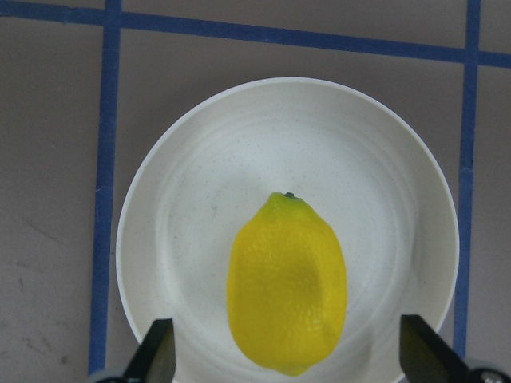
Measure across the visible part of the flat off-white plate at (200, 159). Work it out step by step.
Real size ≈ 19.4 cm
Opposite edges: (118, 230), (457, 230)
Size in pixels = 457 - 118 = 339 px
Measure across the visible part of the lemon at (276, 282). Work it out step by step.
Real size ≈ 6.0 cm
Opposite edges: (227, 276), (347, 293)
Size in pixels = √((347 - 227)² + (293 - 276)²) = 121 px
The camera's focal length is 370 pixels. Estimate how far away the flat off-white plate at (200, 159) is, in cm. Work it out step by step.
Distance = focal length × real size / size in pixels = 370 × 19.4 / 339 = 21.2 cm
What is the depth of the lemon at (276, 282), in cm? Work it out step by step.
Distance = focal length × real size / size in pixels = 370 × 6.0 / 121 = 18.3 cm
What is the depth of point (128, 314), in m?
0.199
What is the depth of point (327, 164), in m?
0.231
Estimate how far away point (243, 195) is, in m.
0.227
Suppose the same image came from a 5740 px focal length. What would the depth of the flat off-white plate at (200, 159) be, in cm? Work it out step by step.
Distance = focal length × real size / size in pixels = 5740 × 19.4 / 339 = 328.5 cm
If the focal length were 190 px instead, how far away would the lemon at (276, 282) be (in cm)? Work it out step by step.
Distance = focal length × real size / size in pixels = 190 × 6.0 / 121 = 9.4 cm
